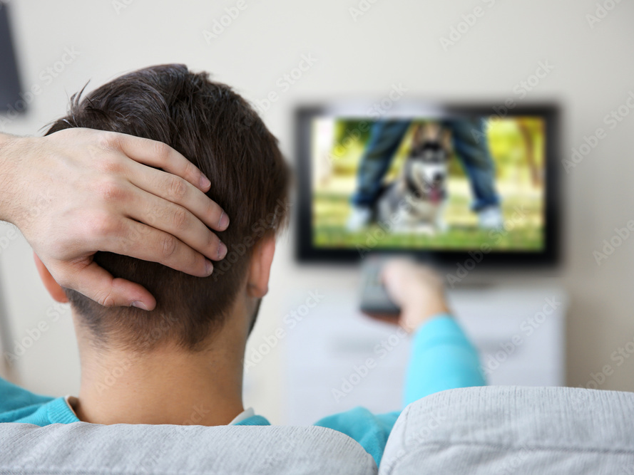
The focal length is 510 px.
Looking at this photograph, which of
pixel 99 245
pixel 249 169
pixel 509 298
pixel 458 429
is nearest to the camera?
pixel 458 429

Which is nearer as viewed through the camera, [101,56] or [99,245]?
[99,245]

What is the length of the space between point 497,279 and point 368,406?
2.89ft

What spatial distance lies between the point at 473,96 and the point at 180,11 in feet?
4.96

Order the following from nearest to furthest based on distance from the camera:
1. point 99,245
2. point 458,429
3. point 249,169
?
1. point 458,429
2. point 99,245
3. point 249,169

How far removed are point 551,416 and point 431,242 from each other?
2.14m

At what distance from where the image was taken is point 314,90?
2523mm

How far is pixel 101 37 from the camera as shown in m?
2.55

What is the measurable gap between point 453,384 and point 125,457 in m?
0.44

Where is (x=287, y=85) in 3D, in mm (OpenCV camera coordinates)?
(-146, -760, 2537)

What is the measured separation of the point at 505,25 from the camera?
7.97 feet

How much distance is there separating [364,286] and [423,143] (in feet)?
4.06

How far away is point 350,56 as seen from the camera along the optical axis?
2.51 m

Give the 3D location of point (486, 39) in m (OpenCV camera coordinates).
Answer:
(0.81, -0.95, 2.44)

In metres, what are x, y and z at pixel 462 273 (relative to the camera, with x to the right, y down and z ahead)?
(0.70, 0.17, 2.45)

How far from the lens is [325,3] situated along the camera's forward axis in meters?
2.49

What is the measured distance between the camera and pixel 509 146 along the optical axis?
2366 mm

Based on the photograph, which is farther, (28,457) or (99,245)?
(99,245)

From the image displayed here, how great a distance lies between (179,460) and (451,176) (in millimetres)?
2234

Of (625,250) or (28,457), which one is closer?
(28,457)

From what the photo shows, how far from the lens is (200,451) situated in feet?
1.12

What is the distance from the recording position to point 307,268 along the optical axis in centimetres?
256

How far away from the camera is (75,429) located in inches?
14.6
